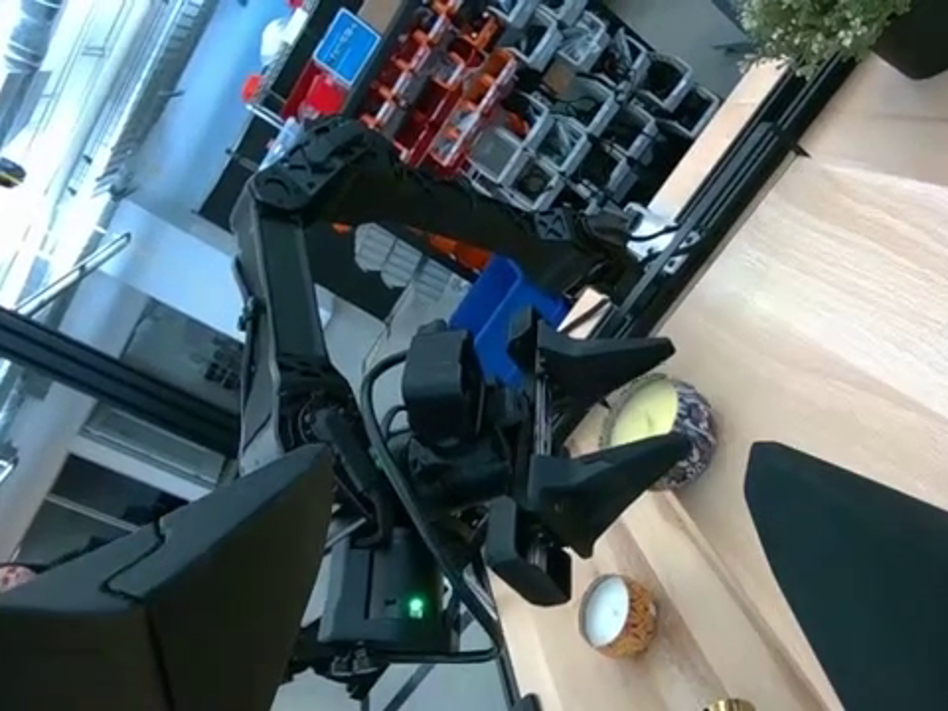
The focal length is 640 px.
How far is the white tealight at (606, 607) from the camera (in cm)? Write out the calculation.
Physical size ~ 5.0 cm
Edges: (606, 579), (606, 644)
Size in the image = 644 - 579 = 65 px
Distance from the camera = focal length * physical size / size in the image = 640 * 5.0 / 65 = 49.2 cm
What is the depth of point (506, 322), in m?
2.392
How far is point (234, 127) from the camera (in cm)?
456.7
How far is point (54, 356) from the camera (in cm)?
60.5
